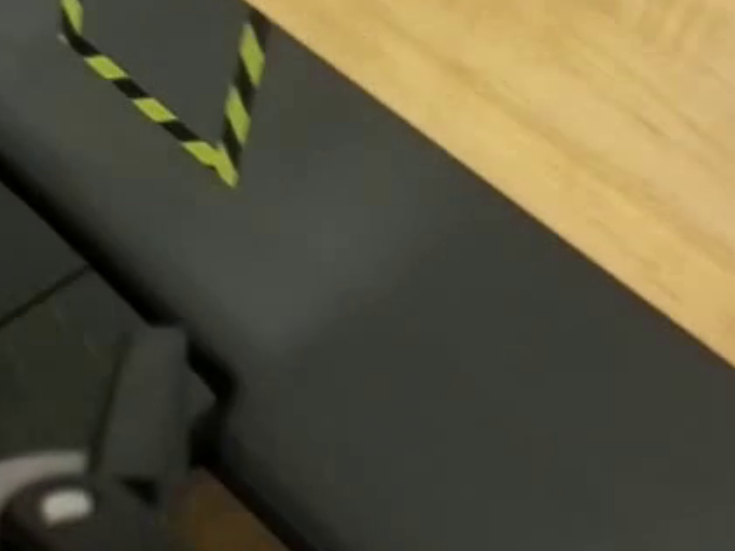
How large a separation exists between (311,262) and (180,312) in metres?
0.433

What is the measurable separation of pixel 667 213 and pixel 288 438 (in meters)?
1.971

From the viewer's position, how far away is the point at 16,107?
7.946 feet

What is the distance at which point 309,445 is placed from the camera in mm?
2367

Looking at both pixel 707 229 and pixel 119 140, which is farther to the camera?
pixel 119 140

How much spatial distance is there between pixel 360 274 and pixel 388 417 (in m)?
0.282

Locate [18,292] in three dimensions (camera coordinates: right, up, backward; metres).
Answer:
(-0.634, -0.030, -2.299)

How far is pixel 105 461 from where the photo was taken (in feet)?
0.404

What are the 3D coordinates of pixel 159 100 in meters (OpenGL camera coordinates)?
(-0.349, 0.295, -2.127)

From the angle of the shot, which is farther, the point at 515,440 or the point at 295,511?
the point at 295,511

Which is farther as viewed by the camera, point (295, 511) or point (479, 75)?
point (295, 511)

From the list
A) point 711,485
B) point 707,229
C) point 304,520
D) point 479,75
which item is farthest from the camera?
point 304,520

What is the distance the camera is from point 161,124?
2154 mm

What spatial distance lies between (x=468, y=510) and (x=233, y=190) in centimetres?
66.2

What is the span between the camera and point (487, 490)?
82.47 inches

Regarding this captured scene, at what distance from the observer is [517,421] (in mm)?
1959

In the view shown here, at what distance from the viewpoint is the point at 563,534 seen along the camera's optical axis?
6.638 feet

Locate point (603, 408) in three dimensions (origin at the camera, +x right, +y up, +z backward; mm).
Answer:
(330, -188, -1825)

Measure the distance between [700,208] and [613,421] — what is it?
1398 millimetres

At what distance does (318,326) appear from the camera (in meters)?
2.159

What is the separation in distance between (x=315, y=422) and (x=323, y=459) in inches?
3.39

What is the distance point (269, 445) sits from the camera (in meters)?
2.458

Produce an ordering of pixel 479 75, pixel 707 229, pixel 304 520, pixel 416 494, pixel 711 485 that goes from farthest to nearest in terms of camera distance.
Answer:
pixel 304 520 → pixel 416 494 → pixel 711 485 → pixel 479 75 → pixel 707 229
